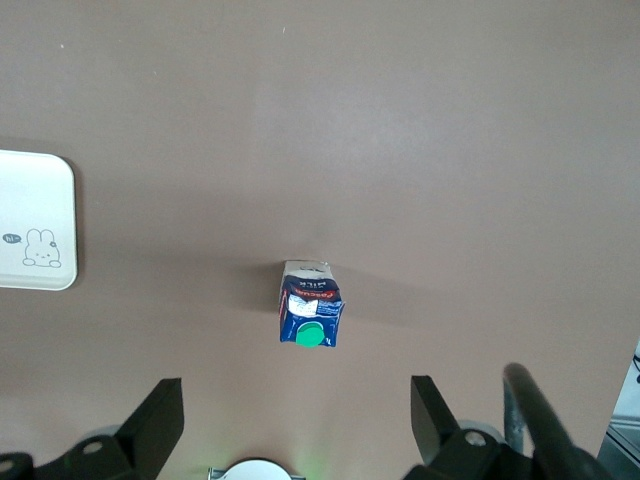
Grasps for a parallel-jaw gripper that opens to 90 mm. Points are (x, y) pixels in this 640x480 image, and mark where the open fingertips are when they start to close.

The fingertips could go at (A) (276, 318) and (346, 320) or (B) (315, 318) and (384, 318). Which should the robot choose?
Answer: A

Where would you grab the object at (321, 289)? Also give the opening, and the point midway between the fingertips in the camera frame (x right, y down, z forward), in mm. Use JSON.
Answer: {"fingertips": [[275, 317], [347, 319]], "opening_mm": 90, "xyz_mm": [-14, 97, 489]}

